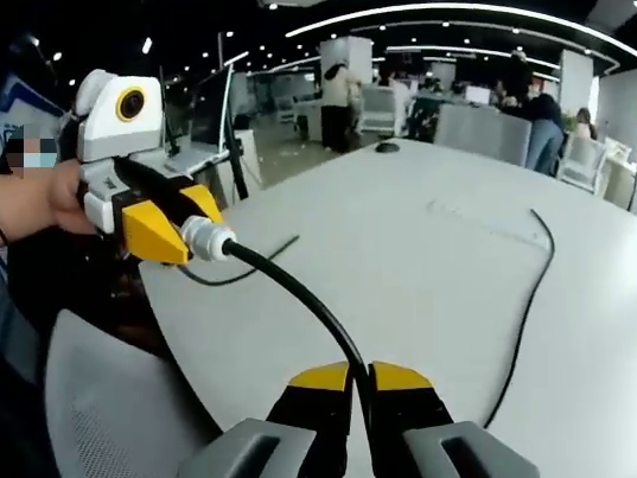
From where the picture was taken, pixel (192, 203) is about 14.2 cm away.
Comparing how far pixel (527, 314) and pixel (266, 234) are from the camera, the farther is pixel (266, 234).
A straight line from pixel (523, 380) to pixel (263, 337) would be 33.8 cm long.
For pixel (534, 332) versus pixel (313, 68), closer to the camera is pixel (534, 332).
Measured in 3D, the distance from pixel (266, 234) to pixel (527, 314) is 50.4 cm.
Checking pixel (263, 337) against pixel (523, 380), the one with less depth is pixel (523, 380).
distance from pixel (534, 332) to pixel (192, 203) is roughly 40.9 cm
